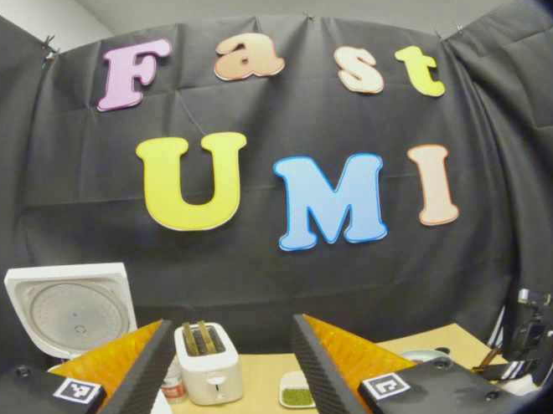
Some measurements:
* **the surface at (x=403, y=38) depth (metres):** 0.928
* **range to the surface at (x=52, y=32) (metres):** 0.971
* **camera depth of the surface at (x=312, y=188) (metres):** 0.855
